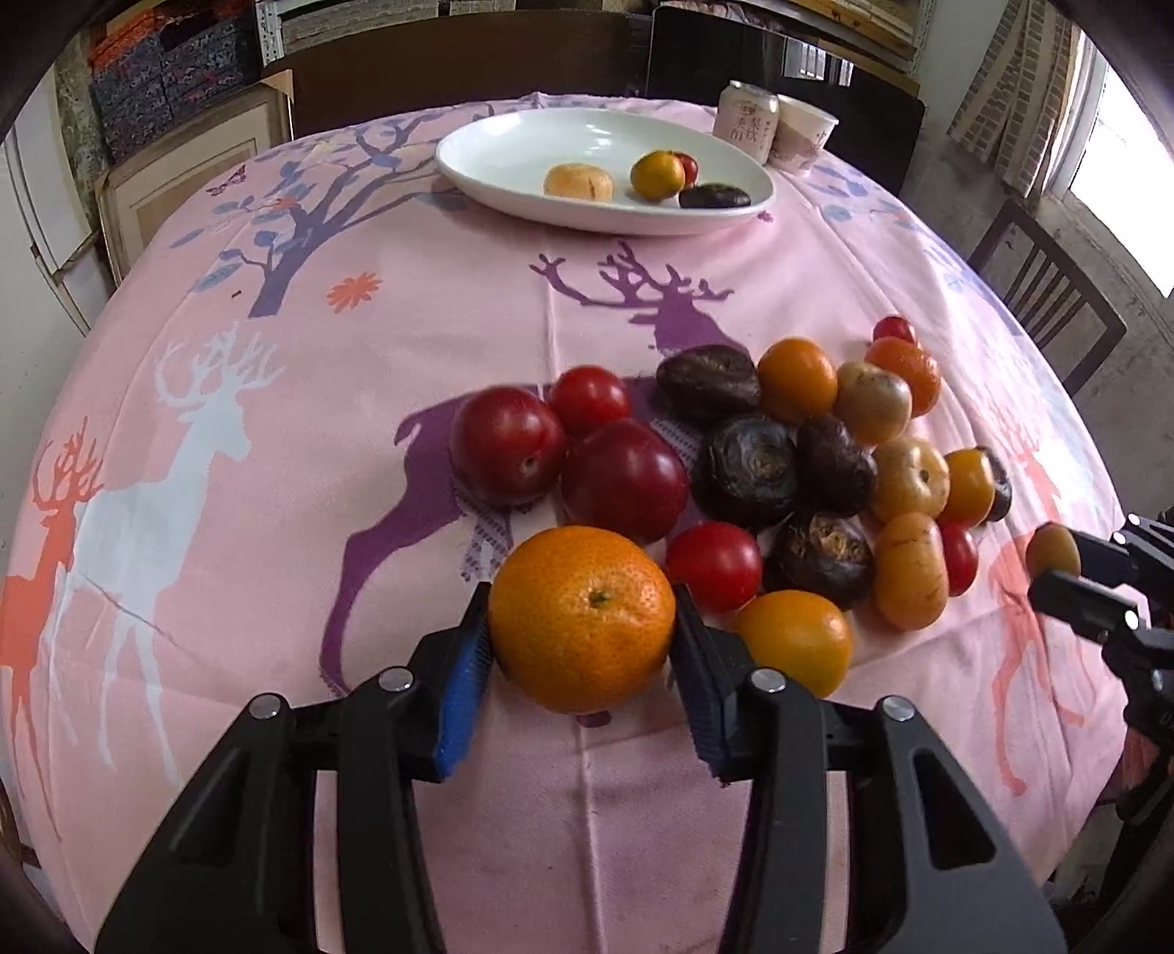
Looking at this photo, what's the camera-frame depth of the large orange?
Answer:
roughly 9.2 centimetres
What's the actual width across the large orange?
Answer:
roughly 4.3 centimetres
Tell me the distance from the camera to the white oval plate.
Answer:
roughly 29.9 centimetres
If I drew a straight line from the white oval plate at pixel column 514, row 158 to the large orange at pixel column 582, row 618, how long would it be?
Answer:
roughly 36.5 centimetres
